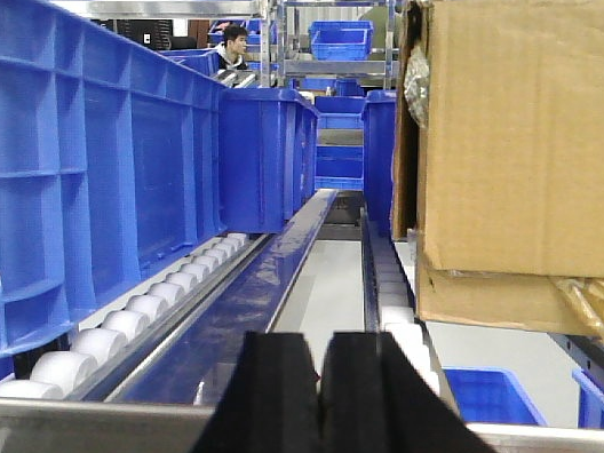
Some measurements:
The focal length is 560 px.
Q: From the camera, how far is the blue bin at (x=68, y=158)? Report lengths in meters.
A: ~0.298 meters
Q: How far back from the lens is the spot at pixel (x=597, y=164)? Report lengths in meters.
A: ~0.312 meters
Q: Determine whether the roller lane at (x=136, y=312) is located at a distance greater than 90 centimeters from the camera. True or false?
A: false
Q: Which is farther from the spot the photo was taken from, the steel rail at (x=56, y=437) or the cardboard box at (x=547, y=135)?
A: the cardboard box
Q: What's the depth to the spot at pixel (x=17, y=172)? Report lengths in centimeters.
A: ~26.2 centimeters
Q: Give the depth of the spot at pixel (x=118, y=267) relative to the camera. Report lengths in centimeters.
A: ~37.0 centimeters
